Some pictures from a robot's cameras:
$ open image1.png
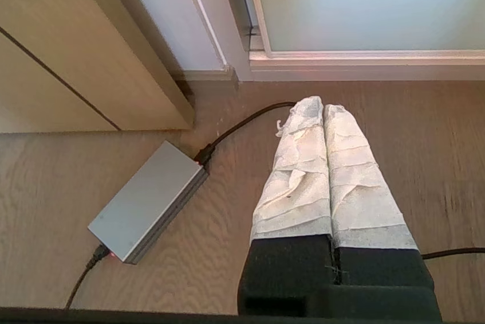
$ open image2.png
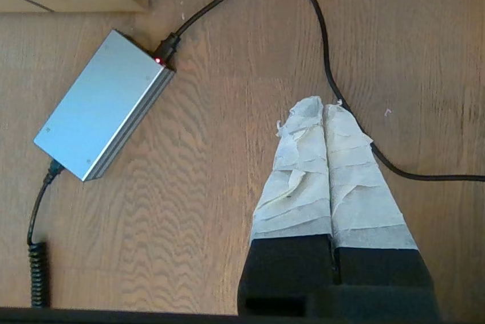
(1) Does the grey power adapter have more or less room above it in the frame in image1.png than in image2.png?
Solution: more
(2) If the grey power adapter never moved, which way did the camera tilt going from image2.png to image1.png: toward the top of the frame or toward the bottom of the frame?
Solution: toward the top of the frame
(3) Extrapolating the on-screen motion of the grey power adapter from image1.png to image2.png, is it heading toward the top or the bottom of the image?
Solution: the top
